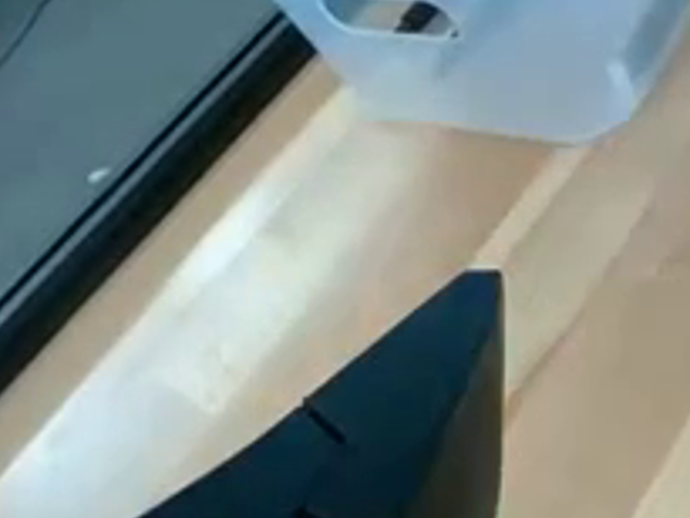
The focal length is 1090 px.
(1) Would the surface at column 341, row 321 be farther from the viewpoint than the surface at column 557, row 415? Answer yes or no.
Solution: yes
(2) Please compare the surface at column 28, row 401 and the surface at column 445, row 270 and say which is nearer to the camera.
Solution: surface at column 445, row 270
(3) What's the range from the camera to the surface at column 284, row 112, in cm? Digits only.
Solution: 45.5
